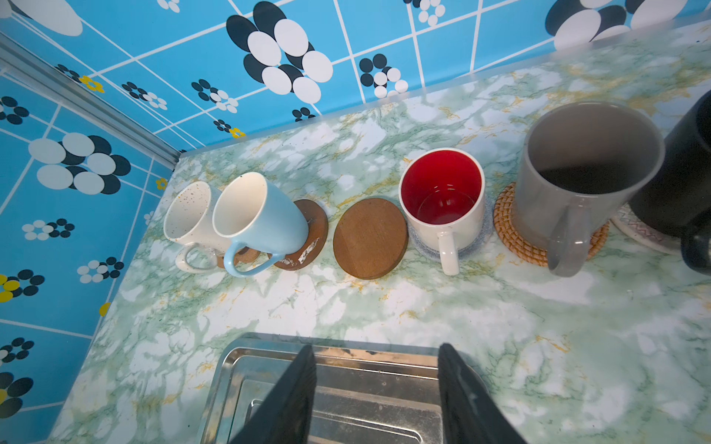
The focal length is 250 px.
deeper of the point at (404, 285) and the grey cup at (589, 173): the point at (404, 285)
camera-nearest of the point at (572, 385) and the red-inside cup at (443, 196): the point at (572, 385)
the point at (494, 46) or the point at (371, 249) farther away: the point at (494, 46)
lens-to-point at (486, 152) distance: 34.2 cm
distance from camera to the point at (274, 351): 32.4 cm
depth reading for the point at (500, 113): 35.8 cm
